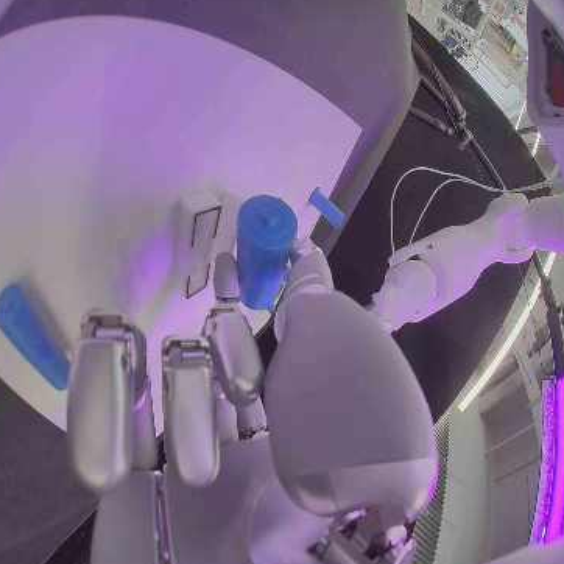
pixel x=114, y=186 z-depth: 63 millimeters
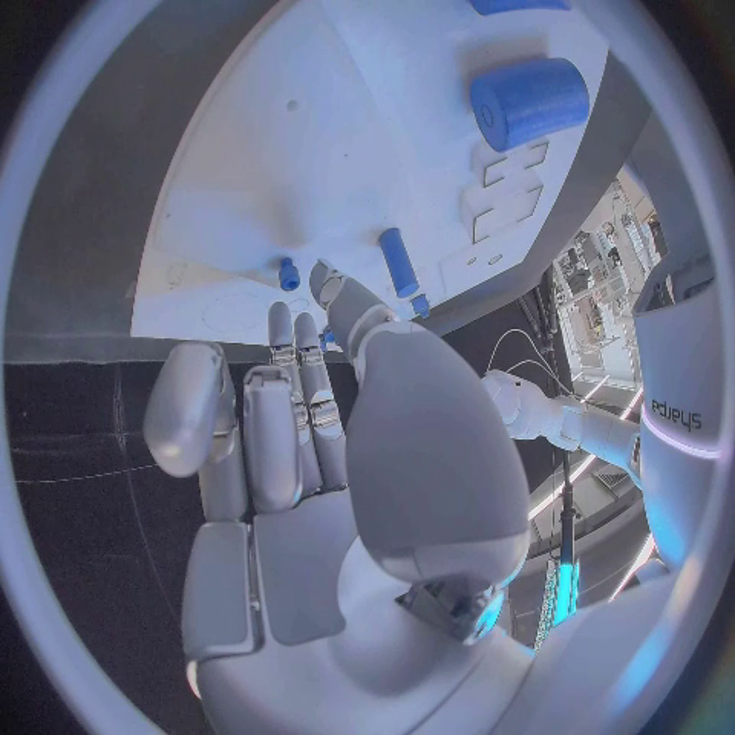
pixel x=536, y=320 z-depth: 622 millimeters
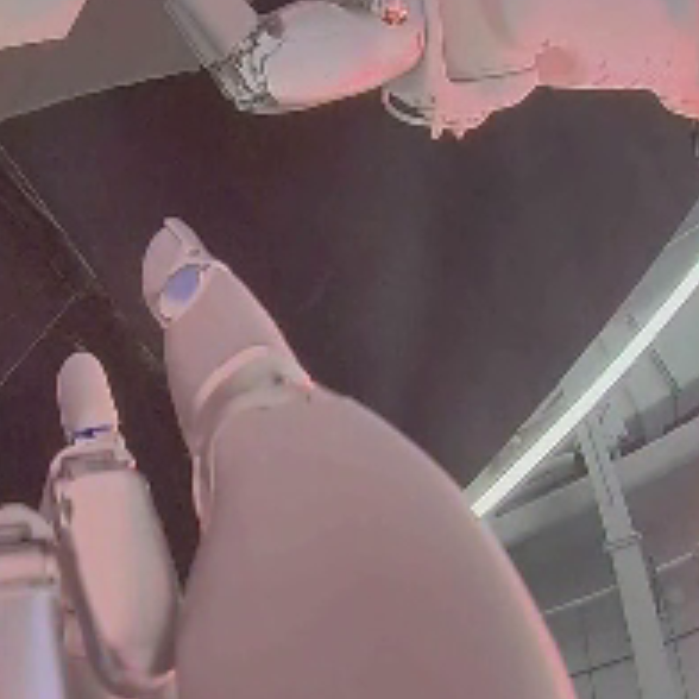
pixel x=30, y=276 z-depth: 768 millimeters
